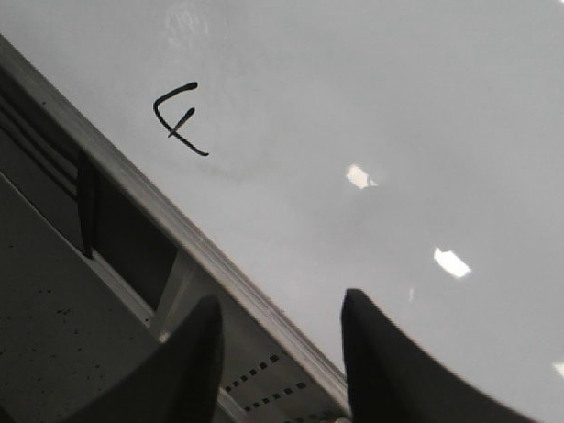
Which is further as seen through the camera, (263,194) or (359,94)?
(263,194)

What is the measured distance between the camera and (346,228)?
1.010 feet

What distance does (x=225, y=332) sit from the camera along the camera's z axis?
54.0 centimetres

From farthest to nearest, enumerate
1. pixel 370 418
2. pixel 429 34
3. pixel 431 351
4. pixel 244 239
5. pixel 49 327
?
pixel 49 327 → pixel 244 239 → pixel 431 351 → pixel 429 34 → pixel 370 418

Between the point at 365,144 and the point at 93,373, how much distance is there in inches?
37.70

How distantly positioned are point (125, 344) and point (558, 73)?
1049mm

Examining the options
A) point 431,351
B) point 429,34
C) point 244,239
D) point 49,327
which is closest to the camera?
point 429,34

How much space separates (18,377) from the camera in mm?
966

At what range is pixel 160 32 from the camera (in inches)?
12.87

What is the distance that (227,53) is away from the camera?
316 millimetres

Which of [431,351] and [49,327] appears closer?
[431,351]

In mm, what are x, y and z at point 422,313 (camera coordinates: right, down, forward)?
(93, 68, 300)

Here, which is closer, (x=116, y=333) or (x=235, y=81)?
(x=235, y=81)

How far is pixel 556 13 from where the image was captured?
0.259m

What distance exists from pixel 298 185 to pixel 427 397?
9.81 inches

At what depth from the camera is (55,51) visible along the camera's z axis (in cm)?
35.1

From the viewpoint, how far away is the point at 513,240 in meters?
0.280

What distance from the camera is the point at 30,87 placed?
357 millimetres

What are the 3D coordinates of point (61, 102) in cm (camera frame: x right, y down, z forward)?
(-17.2, -8.6, 35.5)

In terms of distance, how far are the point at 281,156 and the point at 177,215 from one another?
0.093 metres

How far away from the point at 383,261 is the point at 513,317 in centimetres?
8.6

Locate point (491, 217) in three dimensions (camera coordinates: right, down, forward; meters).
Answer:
(0.131, 0.003, 0.282)

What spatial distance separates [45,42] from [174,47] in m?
0.111
